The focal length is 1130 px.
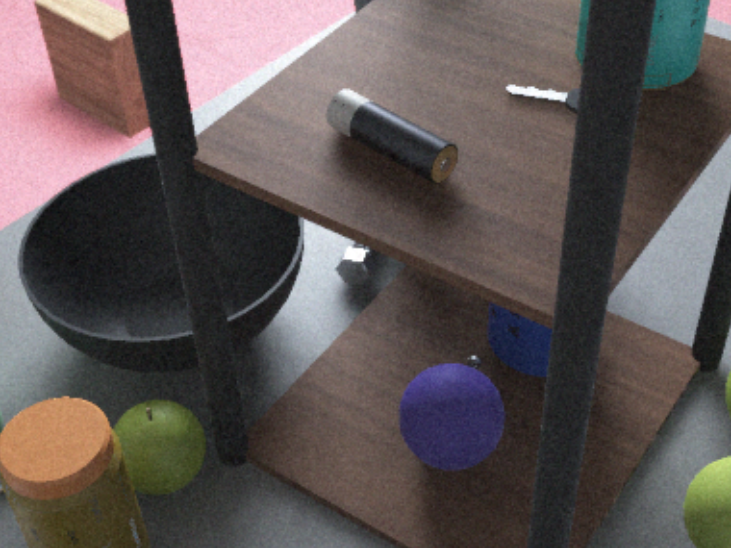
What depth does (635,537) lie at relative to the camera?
0.685 metres

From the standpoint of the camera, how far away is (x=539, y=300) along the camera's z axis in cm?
48.4

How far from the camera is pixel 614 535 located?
68.7 cm

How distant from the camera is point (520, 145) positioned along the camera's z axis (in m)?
0.564

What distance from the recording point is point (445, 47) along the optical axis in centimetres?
63.1

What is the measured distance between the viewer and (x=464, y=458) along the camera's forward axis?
0.683m

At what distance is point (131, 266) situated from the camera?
0.860 m

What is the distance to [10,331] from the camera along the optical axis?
32.73 inches

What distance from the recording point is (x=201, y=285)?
621 mm
